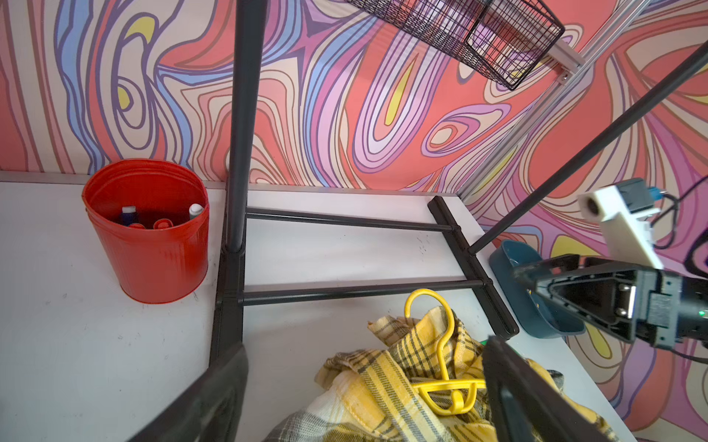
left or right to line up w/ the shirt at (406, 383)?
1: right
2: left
1

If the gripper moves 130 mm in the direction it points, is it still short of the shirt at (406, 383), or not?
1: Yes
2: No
2

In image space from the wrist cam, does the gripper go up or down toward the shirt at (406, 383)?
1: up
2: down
2

